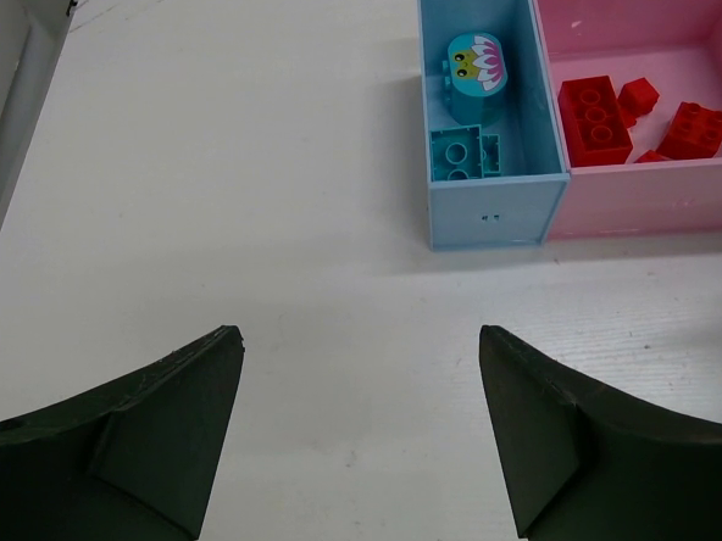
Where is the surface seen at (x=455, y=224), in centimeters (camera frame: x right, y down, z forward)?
(5.8, -2.8, 29.2)

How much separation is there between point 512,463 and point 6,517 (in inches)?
3.79

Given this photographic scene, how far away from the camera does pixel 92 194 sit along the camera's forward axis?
15.34 inches

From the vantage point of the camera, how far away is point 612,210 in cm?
27.9

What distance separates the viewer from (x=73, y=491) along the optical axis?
6.9 cm

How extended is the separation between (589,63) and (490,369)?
332mm

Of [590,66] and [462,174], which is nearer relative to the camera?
[462,174]

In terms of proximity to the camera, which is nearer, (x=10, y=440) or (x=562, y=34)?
(x=10, y=440)

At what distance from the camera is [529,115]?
31.4cm

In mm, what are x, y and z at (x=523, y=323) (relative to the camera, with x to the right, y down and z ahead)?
(101, 33, 292)

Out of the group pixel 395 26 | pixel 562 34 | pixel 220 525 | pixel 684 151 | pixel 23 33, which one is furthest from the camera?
pixel 23 33

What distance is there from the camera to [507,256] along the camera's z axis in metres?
0.312

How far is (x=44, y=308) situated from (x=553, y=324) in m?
0.353

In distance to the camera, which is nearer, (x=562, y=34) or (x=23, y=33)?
(x=562, y=34)

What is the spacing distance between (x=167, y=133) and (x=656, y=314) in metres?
0.390

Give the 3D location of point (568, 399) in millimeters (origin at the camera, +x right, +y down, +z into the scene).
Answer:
(38, 23, 84)

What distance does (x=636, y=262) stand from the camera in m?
0.297

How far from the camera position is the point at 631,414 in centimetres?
7.5

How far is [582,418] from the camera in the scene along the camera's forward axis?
0.075 meters

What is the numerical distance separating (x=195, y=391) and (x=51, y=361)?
27.9 cm

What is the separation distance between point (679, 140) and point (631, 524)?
0.323 meters

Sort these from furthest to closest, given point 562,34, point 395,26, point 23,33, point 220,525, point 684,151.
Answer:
point 23,33 → point 395,26 → point 562,34 → point 684,151 → point 220,525

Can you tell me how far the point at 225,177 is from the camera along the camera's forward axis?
376 millimetres
